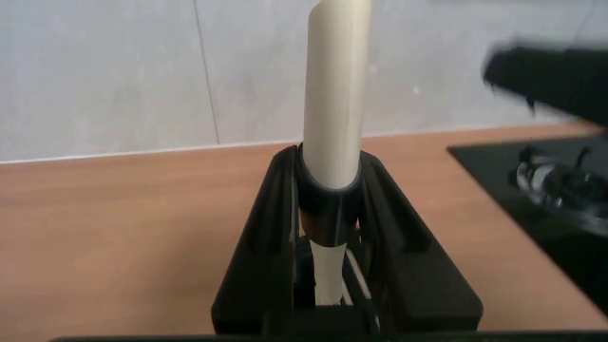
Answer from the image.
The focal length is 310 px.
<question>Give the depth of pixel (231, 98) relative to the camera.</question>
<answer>63.3 cm</answer>
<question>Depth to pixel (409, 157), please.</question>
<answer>57.1 cm</answer>
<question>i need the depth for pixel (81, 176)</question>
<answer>56.8 cm</answer>
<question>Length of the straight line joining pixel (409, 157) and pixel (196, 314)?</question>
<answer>43.5 cm</answer>
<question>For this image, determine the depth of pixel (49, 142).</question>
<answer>60.5 cm</answer>
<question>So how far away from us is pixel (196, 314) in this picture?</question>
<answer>38.8 cm</answer>
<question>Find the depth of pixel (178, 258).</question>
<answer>45.0 cm</answer>
